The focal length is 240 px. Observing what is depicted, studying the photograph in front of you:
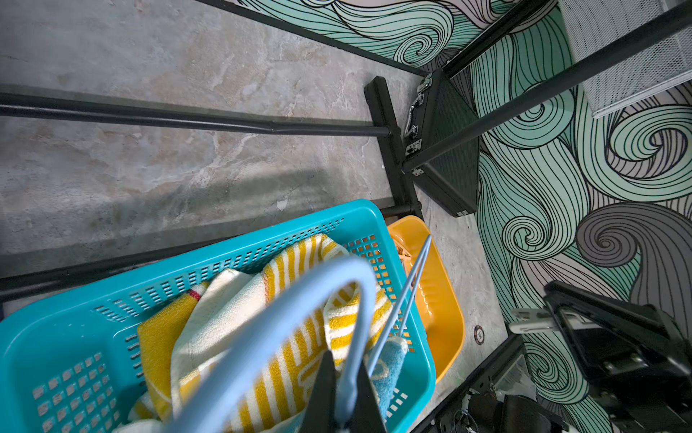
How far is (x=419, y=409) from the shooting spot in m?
0.305

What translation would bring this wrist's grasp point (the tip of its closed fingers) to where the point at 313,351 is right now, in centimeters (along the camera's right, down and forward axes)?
(-2.9, 7.6, 15.6)

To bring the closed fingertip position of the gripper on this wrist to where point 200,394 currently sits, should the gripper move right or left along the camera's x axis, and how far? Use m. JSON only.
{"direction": "left", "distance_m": 0.027}

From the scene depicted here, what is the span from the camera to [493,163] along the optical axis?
2.265ft

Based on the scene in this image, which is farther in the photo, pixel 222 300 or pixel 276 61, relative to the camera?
pixel 276 61

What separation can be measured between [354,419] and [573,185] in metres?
0.748

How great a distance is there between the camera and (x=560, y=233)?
0.596m

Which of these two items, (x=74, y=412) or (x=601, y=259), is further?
(x=601, y=259)

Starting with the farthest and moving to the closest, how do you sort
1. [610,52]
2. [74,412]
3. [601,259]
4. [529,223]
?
[529,223] > [601,259] > [610,52] > [74,412]

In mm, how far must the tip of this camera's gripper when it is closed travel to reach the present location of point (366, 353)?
168

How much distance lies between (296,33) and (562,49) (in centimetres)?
59.3

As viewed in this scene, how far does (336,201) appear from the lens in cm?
43.4

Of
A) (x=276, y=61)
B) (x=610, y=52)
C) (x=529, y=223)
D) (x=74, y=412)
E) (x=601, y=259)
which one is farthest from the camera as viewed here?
(x=529, y=223)

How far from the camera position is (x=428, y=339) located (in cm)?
47.0

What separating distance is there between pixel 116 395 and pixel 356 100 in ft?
1.791

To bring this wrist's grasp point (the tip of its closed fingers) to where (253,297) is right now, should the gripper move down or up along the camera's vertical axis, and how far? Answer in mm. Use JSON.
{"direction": "down", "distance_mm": 25}

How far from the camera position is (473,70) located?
0.696 meters

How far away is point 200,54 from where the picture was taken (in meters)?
0.355

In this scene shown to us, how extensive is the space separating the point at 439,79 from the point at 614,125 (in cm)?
36.6

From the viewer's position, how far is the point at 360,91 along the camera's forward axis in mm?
529

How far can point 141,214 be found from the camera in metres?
0.280

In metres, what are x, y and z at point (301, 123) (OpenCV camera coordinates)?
(-0.066, -0.149, 0.399)

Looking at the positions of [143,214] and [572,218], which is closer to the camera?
[143,214]

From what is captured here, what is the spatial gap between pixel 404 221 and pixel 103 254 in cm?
41.4

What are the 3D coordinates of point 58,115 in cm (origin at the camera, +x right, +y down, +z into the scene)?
(-28.4, -10.0, 24.3)

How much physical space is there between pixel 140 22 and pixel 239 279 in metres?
0.345

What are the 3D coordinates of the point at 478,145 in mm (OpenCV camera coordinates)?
(365, -187, 644)
